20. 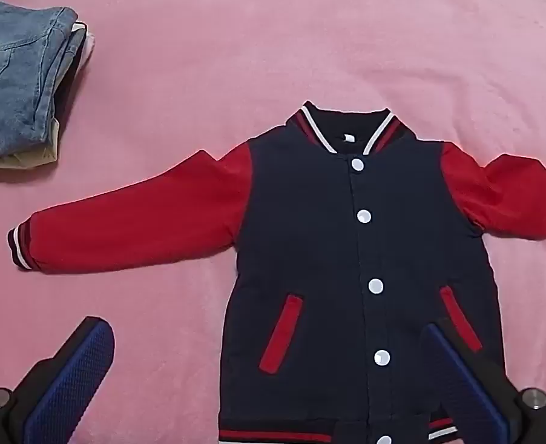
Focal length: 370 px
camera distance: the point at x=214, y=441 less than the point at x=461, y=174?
yes

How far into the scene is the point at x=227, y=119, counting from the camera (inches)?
approx. 21.3 inches

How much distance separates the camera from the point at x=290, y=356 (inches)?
approx. 15.4 inches

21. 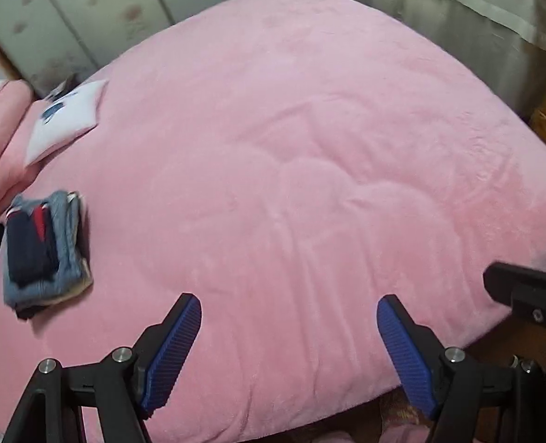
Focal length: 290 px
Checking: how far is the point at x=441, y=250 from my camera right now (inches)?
approx. 17.1 inches

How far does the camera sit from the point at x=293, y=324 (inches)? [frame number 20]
approx. 16.0 inches

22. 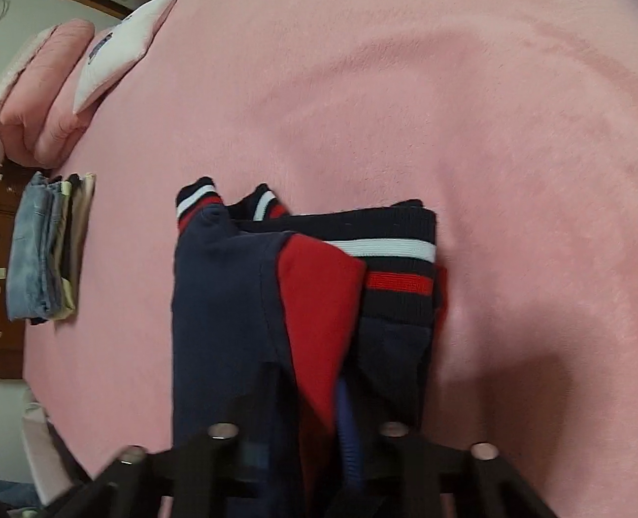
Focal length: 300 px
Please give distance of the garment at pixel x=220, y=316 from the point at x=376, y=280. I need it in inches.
approx. 2.5 inches

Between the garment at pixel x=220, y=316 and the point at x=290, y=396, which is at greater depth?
the garment at pixel x=220, y=316

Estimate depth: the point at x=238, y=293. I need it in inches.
approx. 4.4 inches

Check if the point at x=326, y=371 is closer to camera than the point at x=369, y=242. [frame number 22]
yes

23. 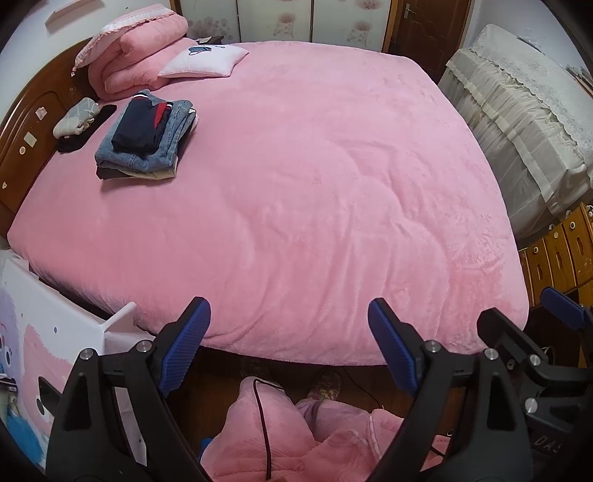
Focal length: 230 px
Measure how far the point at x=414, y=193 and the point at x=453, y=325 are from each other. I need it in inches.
approx. 15.8 inches

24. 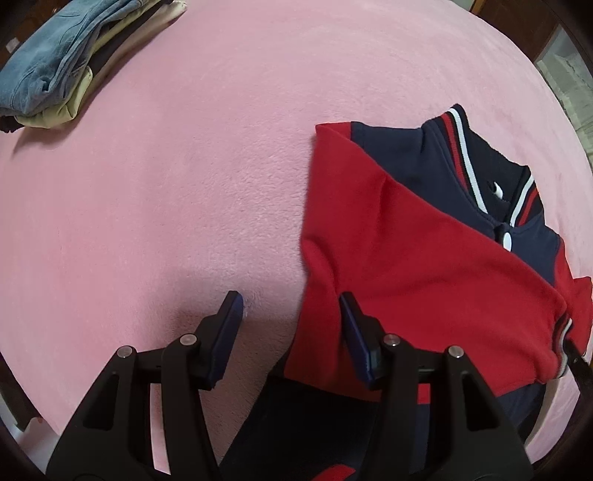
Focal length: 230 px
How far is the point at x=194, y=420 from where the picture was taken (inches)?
approx. 1.5 inches

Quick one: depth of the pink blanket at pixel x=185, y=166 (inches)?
approx. 4.9 inches

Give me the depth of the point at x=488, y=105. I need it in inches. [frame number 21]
approx. 19.9 inches

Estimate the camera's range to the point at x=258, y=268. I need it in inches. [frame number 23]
approx. 20.8 inches

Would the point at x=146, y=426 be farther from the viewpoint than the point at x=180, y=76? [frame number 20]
no

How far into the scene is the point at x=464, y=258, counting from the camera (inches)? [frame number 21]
approx. 16.2 inches

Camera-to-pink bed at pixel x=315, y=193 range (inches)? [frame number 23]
approx. 24.7 inches

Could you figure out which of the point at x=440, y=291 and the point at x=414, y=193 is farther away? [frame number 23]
the point at x=414, y=193

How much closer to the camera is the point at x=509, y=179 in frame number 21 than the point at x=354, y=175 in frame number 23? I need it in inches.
9.2 inches

